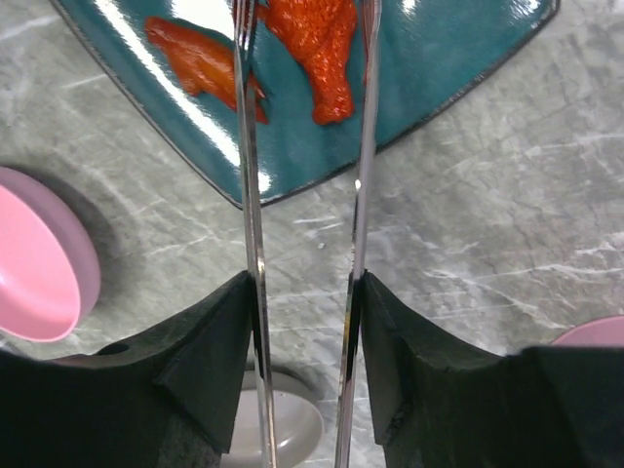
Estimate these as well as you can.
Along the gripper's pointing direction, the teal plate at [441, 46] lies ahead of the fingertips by 3 inches.
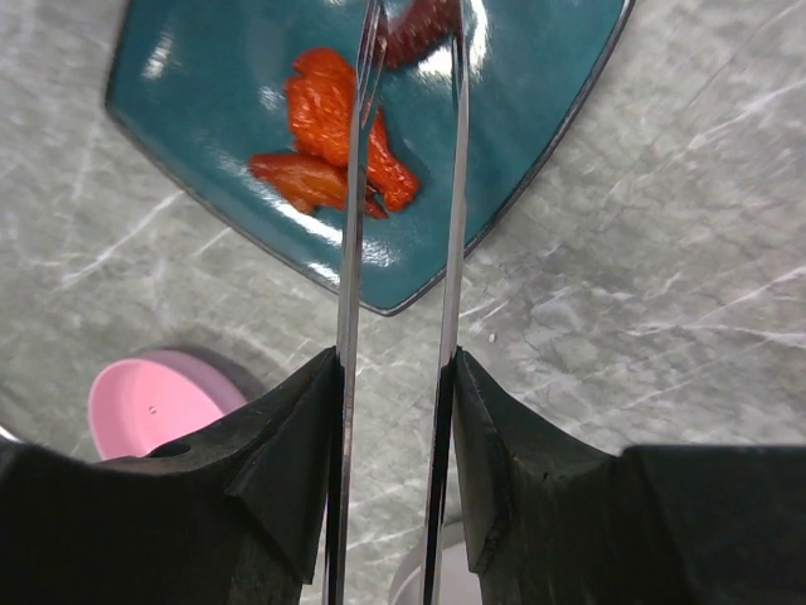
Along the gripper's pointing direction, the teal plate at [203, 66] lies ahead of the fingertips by 5 inches.
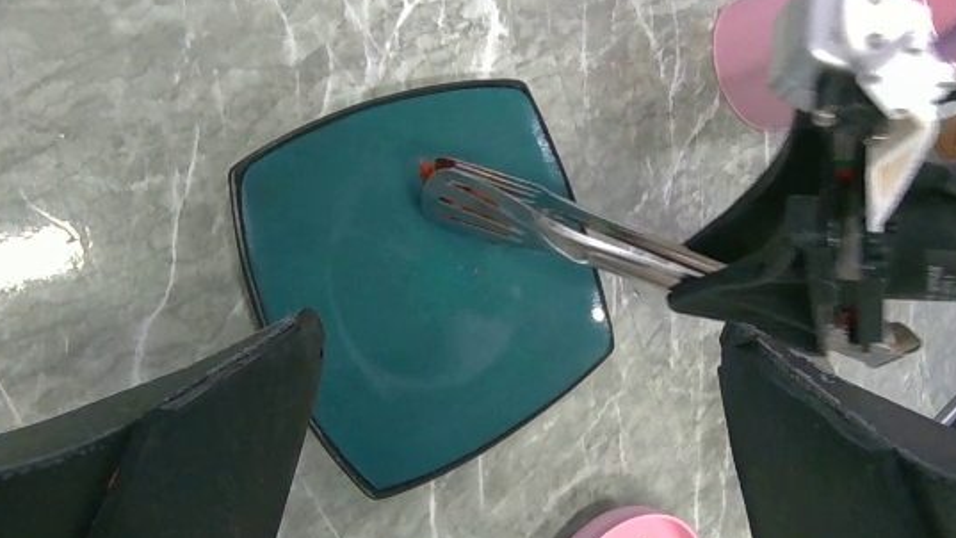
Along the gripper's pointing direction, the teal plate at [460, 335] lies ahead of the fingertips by 5 inches.
